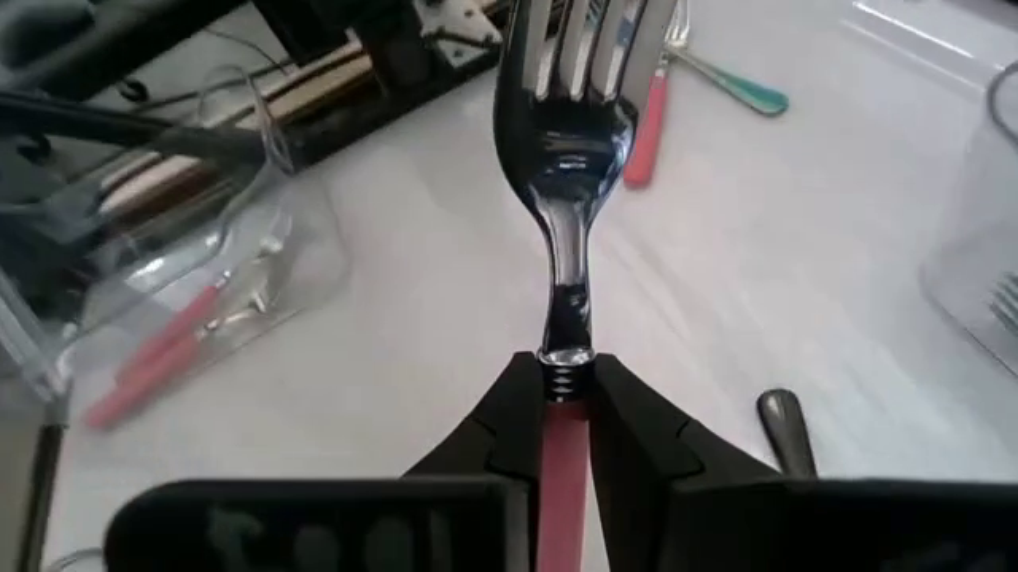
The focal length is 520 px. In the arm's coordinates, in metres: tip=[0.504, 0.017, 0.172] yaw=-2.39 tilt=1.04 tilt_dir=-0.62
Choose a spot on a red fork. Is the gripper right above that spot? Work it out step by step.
Red fork: pixel (560, 208)
Going straight down, the gripper lands at: (565, 376)
Offset right in the picture ≈ 0.007 m
Offset up in the picture ≈ 0.024 m
Picture right, in the arm's axes = (cos(yaw), sin(yaw)) = (cos(-2.39), sin(-2.39)) = (-0.731, -0.683)
Picture up, in the arm's axes = (-sin(yaw), cos(yaw)) = (0.683, -0.731)
Move = offset right × picture right + offset up × picture up = 0.007 × (-0.731, -0.683) + 0.024 × (0.683, -0.731) = (0.011, -0.022) m
New position = tip + move = (0.504, 0.017) + (0.011, -0.022) = (0.515, -0.005) m
Length of the move = √(0.011² + (-0.022)²) = 0.025 m
Lined up (within 0.02 m)? 0.025 ≥ 0.02, so no
